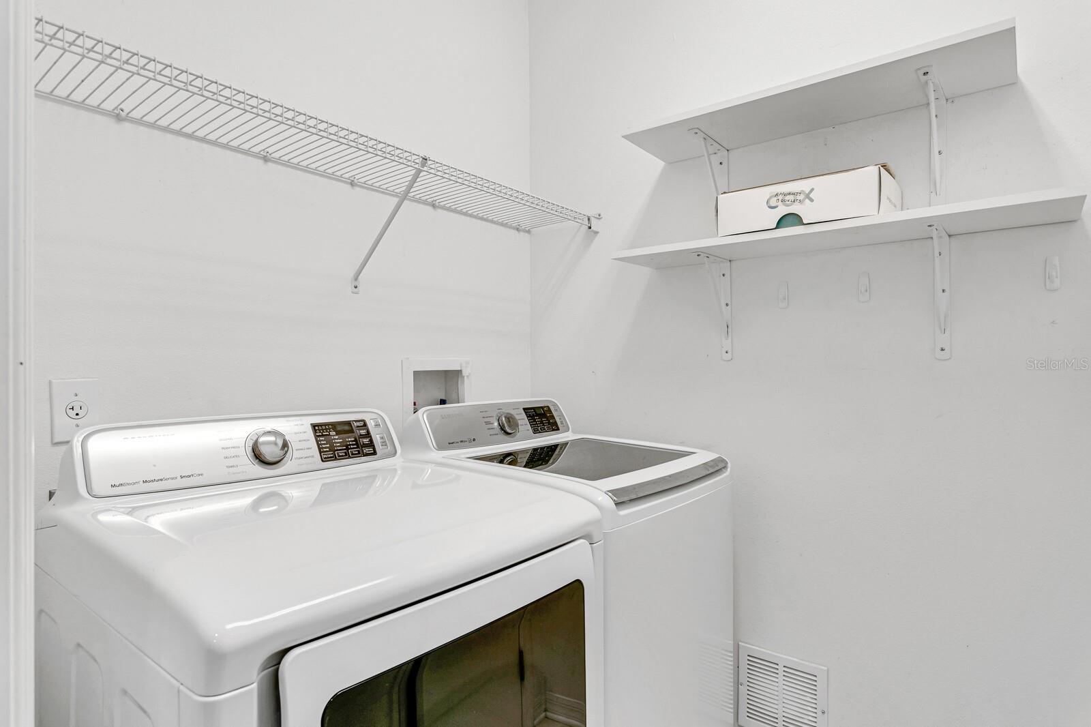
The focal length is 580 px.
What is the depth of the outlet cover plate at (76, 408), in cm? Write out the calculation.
Opposite edges: (66, 379), (66, 443)
True size ≈ 12.2 cm
Size in pixels = 443 - 379 = 64 px
Distance from the camera = focal length · true size / size in pixels = 580 · 12.2 / 64 = 110.6 cm
